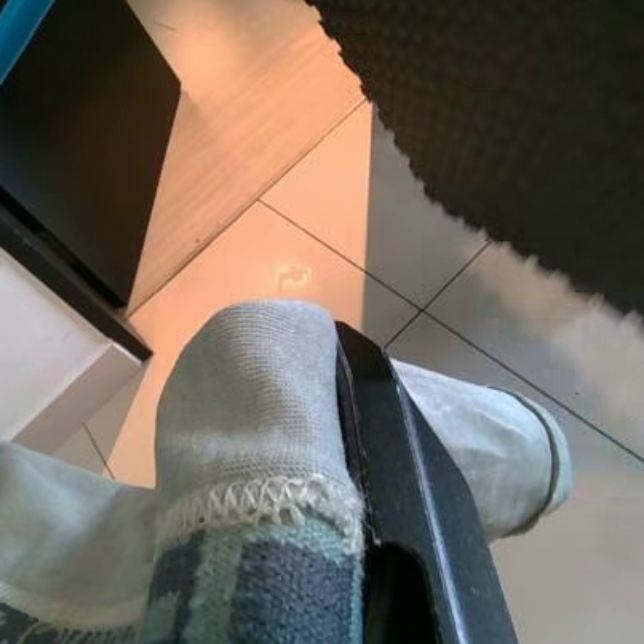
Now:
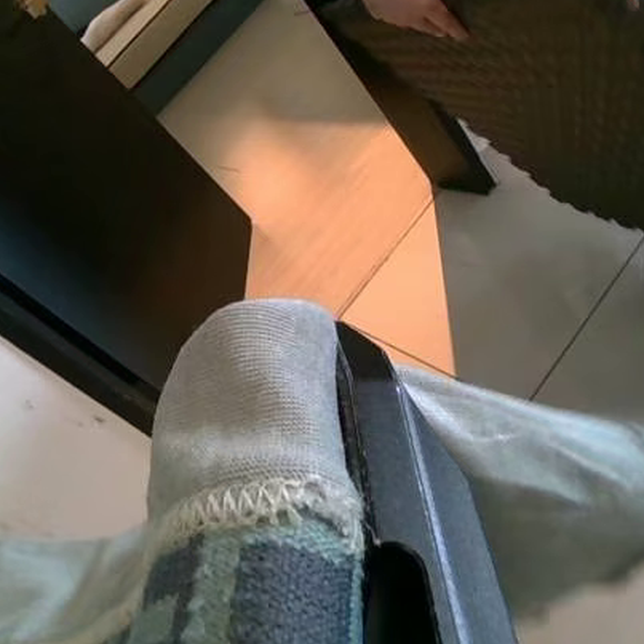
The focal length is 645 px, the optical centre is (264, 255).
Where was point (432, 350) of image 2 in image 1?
[345, 242]
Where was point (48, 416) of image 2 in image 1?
out of view
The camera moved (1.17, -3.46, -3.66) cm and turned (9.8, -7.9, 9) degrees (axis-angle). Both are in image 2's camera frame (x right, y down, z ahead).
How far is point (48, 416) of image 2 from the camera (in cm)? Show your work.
In image 1: out of view, so can't triangulate
Estimated depth ≈ 103.0 cm
